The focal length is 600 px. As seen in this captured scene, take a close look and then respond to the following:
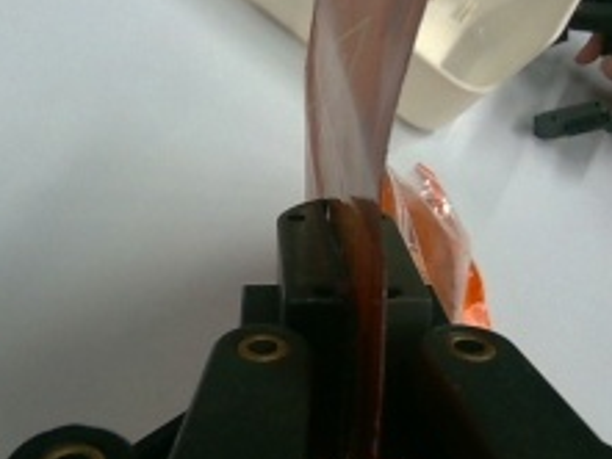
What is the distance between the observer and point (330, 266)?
92 millimetres

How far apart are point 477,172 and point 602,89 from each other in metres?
0.174

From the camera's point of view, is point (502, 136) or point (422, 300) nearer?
point (422, 300)

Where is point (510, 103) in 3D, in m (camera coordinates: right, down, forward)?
(0.141, -0.087, 0.425)

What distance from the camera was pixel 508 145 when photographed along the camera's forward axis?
402mm

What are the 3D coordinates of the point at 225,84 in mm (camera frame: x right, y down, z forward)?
(-45, -80, 331)

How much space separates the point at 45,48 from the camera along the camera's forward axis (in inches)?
11.65

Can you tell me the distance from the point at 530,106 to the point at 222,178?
0.246 metres

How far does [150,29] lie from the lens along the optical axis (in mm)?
329

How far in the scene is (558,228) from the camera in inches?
15.10

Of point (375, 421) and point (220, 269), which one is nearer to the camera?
point (375, 421)

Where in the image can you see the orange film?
(372,67)

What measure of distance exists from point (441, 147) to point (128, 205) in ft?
0.650

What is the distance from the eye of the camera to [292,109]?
341mm

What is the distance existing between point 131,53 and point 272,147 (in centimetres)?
9.0

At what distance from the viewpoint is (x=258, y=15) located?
0.366m

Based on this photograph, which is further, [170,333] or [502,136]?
[502,136]

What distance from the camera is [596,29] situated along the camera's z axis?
1.393 ft
